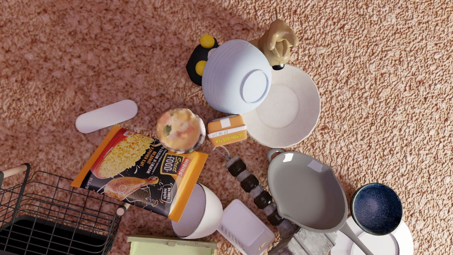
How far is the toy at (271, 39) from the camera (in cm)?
68.0
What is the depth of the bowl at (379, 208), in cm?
74.2
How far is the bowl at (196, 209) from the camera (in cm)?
68.9
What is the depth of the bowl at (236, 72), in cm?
63.1
